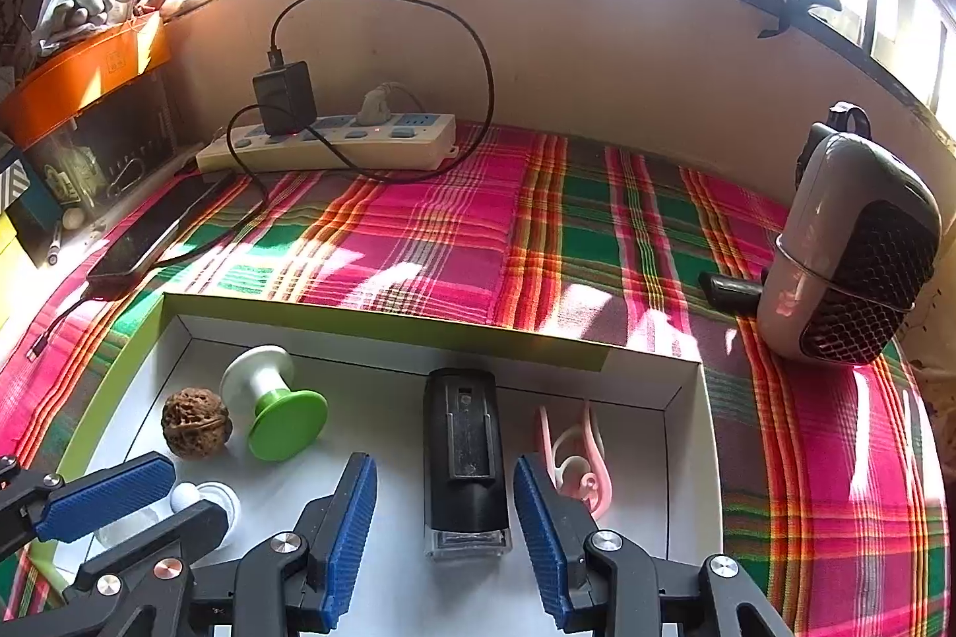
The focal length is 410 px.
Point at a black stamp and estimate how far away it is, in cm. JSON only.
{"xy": [462, 447], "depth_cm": 12.7}
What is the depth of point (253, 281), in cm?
21.5
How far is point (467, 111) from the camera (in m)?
0.352
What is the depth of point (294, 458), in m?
0.150
